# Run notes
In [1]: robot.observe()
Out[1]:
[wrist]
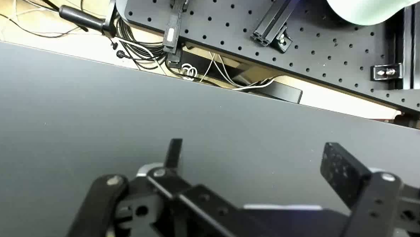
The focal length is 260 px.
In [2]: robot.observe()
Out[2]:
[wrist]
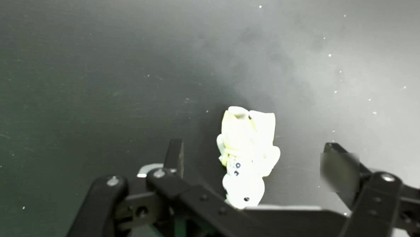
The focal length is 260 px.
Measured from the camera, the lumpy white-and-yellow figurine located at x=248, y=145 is seven inches away.
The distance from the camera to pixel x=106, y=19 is eight inches.
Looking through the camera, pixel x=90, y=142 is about nine inches away.
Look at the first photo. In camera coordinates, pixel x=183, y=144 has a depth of seventeen inches.
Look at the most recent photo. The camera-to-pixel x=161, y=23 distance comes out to eight inches.
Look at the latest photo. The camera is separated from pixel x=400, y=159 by nine inches.
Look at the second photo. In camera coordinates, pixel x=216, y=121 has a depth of eight inches.
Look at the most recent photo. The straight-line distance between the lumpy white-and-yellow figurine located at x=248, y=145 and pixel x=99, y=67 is five inches.
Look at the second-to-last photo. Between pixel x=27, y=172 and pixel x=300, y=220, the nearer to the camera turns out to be pixel x=300, y=220.
